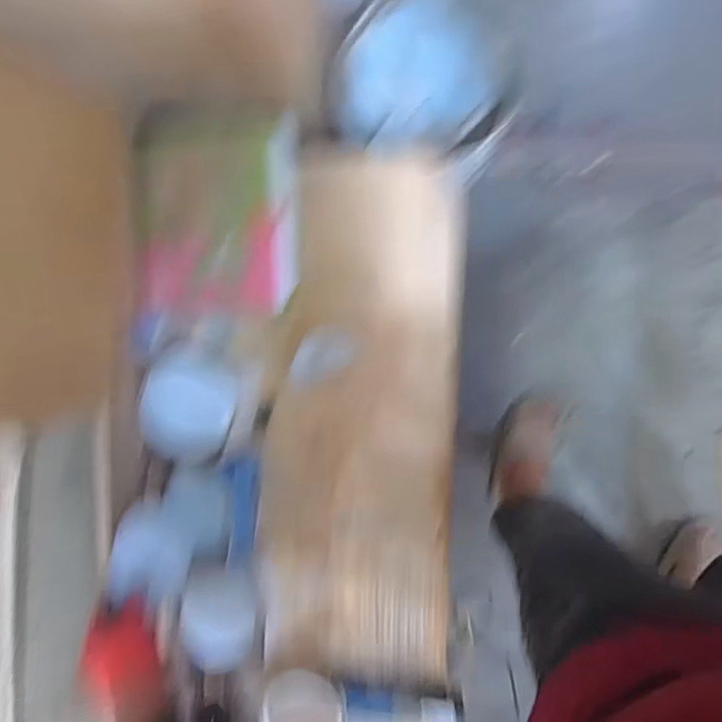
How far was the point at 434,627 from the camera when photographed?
2.923 feet

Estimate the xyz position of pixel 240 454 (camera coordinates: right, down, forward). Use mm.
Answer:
(-176, 137, 824)

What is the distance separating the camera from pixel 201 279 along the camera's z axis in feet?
2.579

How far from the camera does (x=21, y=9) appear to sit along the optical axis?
1.951ft

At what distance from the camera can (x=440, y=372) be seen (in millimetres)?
863

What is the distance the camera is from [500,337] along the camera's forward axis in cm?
136.8

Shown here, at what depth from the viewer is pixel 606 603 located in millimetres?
570

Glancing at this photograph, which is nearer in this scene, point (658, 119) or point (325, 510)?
point (325, 510)

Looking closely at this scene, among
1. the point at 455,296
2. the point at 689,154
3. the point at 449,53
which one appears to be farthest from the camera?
the point at 689,154

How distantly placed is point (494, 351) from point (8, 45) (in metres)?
1.082

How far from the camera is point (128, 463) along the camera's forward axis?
0.765m

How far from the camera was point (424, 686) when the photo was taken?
0.889 metres

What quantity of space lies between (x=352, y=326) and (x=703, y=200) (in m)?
0.907

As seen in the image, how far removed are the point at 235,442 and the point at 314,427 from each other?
13.4cm

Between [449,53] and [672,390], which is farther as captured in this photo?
[672,390]

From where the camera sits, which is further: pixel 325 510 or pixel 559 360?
pixel 559 360

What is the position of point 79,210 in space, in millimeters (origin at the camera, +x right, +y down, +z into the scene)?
(-358, -191, 717)

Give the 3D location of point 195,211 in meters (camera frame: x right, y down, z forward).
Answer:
(-0.225, -0.203, 0.766)

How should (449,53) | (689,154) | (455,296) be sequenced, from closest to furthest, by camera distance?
1. (455,296)
2. (449,53)
3. (689,154)

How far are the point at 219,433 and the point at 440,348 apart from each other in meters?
0.348

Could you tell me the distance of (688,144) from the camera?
1223 mm

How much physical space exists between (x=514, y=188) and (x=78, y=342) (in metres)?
1.002

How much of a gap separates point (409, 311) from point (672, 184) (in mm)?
803
